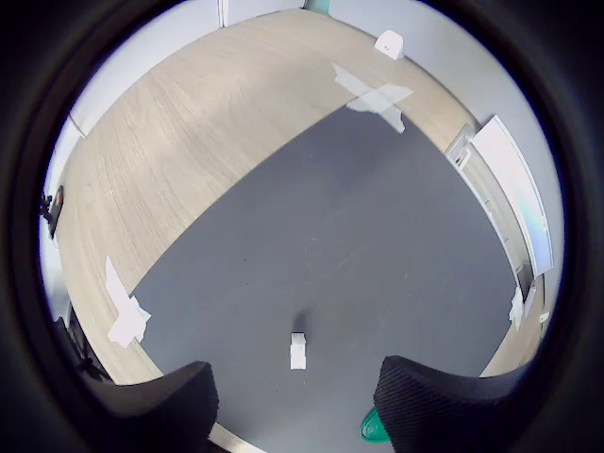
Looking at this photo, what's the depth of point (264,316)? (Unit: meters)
approximately 0.21 m
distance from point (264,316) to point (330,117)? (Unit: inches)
approximately 8 in
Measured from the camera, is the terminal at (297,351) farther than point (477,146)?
no
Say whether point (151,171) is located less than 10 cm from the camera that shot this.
no
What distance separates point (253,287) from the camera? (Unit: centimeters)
approximately 21 cm
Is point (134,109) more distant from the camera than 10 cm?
yes
